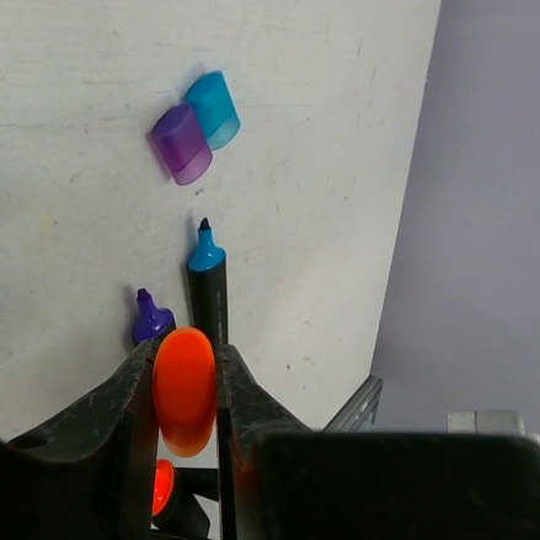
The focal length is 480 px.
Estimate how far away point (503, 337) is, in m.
0.632
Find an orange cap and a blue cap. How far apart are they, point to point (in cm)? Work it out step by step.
Orange cap: pixel (185, 399), depth ≈ 11.0 cm
Blue cap: pixel (209, 99), depth ≈ 23.9 cm
Offset across the image ≈ 12.3 cm
Depth offset = 23.9 − 11.0 = 12.9 cm
Distance = √(offset across the image² + depth offset²) = √(12.3² + 12.9²) = 17.8 cm
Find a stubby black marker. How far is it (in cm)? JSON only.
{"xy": [207, 267], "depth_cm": 27.7}
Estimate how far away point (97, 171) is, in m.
0.213
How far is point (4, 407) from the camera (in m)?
0.209
